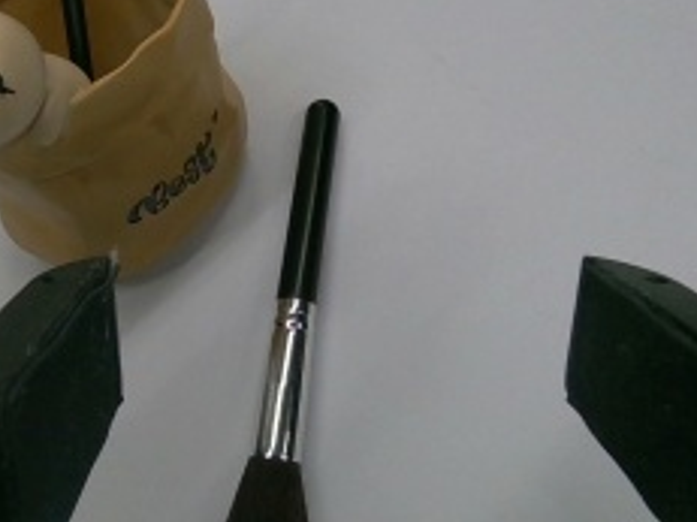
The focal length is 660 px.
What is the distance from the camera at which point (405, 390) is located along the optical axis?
189mm

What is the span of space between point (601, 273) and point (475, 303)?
101 mm

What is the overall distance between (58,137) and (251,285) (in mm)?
80

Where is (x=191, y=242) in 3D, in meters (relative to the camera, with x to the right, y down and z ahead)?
(-0.052, -0.006, 0.211)

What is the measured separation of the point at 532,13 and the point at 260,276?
13.9 centimetres

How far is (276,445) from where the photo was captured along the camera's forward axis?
0.17 meters

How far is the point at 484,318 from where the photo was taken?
0.20m

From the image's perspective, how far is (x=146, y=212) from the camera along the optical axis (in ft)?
0.59

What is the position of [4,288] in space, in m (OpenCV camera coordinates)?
(-0.114, 0.009, 0.206)

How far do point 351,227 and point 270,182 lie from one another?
3.2 cm

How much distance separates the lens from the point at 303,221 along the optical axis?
7.93 inches

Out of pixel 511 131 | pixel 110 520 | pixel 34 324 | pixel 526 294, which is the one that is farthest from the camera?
pixel 511 131

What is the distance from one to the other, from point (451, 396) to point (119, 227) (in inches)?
4.11

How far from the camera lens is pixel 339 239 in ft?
0.69

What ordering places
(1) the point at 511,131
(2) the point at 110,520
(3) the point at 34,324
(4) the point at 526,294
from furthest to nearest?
(1) the point at 511,131
(4) the point at 526,294
(2) the point at 110,520
(3) the point at 34,324

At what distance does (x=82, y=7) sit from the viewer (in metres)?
0.17

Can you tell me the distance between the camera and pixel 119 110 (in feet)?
0.49

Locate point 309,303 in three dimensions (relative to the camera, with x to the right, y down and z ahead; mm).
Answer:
(-12, 12, 192)

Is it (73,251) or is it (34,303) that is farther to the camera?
(73,251)

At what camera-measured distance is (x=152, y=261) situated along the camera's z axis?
198mm

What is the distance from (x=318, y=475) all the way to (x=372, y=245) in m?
0.07

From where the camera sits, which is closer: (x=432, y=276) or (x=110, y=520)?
(x=110, y=520)
